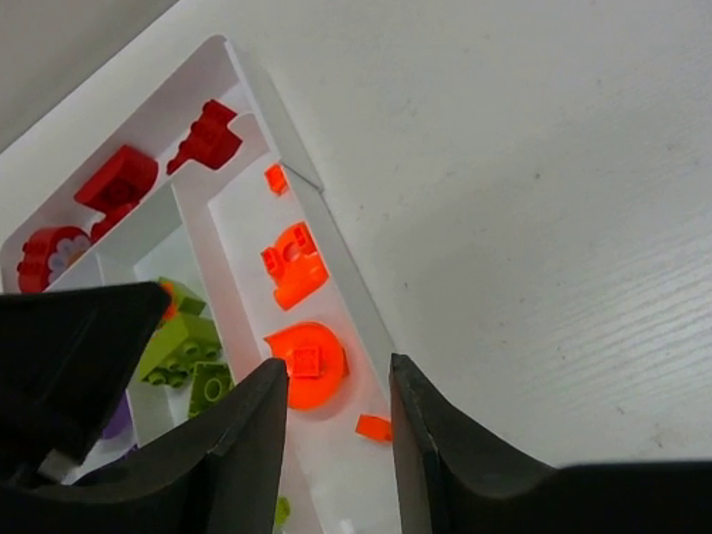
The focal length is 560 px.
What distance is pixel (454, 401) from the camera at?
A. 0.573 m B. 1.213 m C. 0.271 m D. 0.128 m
C
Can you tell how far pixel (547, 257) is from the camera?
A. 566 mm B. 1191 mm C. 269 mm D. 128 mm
C
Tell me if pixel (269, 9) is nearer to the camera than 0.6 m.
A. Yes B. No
A
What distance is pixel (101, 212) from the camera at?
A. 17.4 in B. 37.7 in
A
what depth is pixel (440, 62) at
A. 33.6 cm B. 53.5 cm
A
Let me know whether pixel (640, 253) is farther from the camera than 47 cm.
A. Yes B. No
B
